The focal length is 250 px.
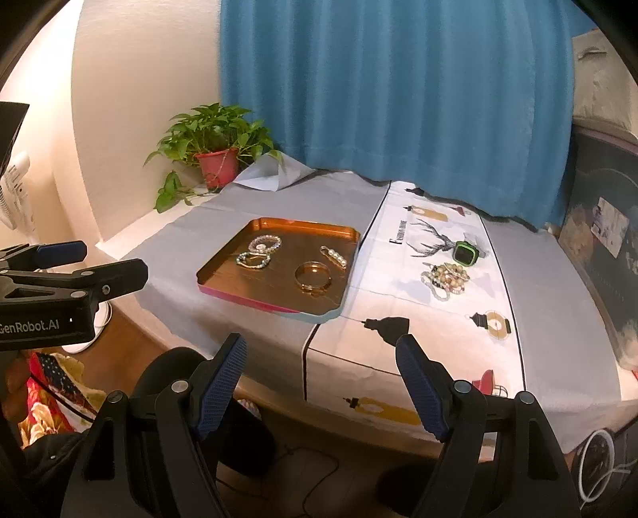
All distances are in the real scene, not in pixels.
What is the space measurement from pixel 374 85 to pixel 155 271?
2.591 feet

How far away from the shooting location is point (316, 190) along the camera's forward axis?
0.750m

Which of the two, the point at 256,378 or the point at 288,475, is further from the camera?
the point at 288,475

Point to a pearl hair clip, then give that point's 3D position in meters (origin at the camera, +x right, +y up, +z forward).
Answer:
(333, 257), at (0.026, 0.023, 0.456)

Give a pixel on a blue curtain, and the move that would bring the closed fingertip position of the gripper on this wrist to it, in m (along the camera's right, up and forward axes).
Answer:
(398, 87), offset (0.243, 0.597, 0.446)

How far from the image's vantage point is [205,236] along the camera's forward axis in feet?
1.726

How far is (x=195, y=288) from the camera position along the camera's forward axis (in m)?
0.386

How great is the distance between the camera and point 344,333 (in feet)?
1.064

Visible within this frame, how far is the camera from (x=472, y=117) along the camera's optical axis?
509 millimetres

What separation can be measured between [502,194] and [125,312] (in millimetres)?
1559

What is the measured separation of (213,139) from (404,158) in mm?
631

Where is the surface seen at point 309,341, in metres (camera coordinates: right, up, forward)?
(-0.013, -0.094, 0.313)

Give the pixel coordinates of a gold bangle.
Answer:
[313, 276]

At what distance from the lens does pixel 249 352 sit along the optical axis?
14.18 inches

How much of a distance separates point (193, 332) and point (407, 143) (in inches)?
31.91

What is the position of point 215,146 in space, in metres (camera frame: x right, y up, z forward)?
(-0.339, 0.401, 0.679)

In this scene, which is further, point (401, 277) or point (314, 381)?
point (401, 277)

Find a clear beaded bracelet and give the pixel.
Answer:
[264, 244]

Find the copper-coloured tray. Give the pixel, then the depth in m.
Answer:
[223, 264], 0.441 m

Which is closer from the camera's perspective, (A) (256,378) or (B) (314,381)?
(B) (314,381)

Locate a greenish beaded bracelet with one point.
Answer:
[253, 260]

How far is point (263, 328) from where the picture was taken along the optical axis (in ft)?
1.081

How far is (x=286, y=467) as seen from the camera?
53.9 cm
